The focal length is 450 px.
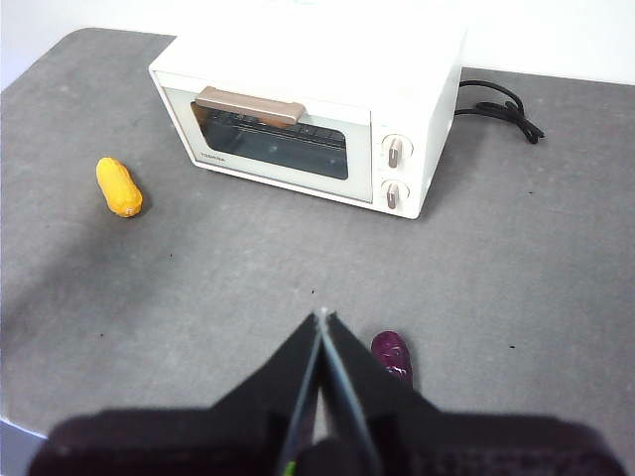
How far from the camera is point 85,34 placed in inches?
40.17

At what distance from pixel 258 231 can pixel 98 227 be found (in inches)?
9.69

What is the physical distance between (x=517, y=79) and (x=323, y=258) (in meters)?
0.502

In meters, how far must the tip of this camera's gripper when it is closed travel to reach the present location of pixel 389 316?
0.438

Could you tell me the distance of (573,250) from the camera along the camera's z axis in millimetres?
591

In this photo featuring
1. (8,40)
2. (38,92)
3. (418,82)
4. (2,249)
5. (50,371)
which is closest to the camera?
(418,82)

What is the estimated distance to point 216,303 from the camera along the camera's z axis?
0.588 meters

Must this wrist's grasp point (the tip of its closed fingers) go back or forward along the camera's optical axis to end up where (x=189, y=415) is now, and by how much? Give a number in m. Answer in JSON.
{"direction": "back", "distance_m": 0.077}

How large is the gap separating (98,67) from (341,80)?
664 millimetres

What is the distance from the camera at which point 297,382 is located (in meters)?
0.087

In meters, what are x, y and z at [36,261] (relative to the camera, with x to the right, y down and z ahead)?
(-0.419, 0.036, 0.651)

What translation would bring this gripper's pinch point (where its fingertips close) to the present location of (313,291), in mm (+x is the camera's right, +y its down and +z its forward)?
(-16, 46, 454)

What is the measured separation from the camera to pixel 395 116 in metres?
0.489

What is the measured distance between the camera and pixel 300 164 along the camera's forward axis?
613 mm

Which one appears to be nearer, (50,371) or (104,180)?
(50,371)

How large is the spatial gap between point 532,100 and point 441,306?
1.436ft

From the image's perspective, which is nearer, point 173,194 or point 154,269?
point 154,269

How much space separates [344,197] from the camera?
0.630m

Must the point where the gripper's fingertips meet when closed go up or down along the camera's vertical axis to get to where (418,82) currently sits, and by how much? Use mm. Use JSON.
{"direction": "up", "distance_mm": 200}

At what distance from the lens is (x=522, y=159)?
0.692m

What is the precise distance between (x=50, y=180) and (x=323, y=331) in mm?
789

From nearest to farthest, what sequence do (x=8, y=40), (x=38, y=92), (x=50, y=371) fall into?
1. (x=50, y=371)
2. (x=38, y=92)
3. (x=8, y=40)

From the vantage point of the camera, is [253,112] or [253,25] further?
[253,25]

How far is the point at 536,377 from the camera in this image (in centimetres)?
50.1

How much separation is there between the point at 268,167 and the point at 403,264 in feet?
0.767

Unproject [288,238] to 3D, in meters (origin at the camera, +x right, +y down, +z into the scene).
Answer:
(-0.053, 0.003, 0.641)

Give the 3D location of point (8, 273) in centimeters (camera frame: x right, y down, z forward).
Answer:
(-45.4, 5.3, 64.3)
